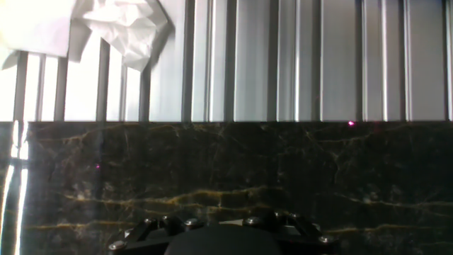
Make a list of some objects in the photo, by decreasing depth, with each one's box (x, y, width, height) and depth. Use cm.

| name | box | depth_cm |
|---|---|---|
| white paper sheet | [0, 0, 76, 57] | 30.4 |
| crumpled white paper | [0, 0, 170, 71] | 30.1 |

